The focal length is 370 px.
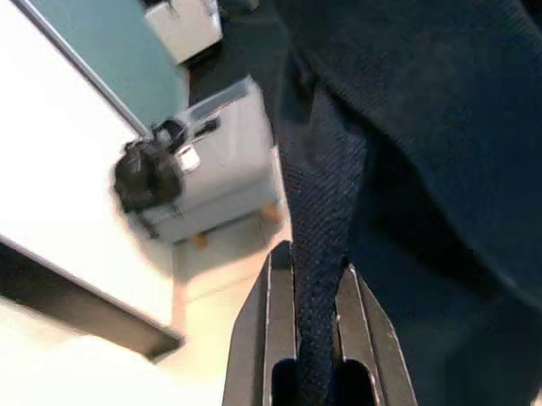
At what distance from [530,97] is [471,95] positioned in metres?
0.014

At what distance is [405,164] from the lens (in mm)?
90

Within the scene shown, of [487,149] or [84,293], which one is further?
[84,293]

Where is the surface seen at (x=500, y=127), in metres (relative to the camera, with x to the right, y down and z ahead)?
(0.053, -0.018, 0.083)

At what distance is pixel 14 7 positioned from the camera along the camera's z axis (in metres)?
1.080

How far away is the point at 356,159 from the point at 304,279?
2.7 centimetres

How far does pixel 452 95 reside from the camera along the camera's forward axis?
8.1cm

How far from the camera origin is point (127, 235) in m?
1.120

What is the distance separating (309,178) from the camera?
0.076m

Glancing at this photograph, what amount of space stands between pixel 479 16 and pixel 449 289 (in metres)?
0.073

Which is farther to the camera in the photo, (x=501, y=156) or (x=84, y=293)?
(x=84, y=293)

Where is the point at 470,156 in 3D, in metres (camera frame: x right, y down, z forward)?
(0.047, -0.011, 0.084)

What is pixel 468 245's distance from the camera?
0.094m

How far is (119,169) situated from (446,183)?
1.120m

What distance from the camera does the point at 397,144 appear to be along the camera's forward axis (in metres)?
0.083

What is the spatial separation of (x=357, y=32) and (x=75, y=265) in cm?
98.8

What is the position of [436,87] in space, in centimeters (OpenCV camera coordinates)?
(3.7, -2.6, 8.0)

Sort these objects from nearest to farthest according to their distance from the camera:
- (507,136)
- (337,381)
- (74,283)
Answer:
1. (337,381)
2. (507,136)
3. (74,283)

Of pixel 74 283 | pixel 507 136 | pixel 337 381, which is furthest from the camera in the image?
pixel 74 283

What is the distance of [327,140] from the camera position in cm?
7.8

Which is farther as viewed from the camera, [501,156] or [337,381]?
[501,156]

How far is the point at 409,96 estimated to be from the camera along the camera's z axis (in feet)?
0.266
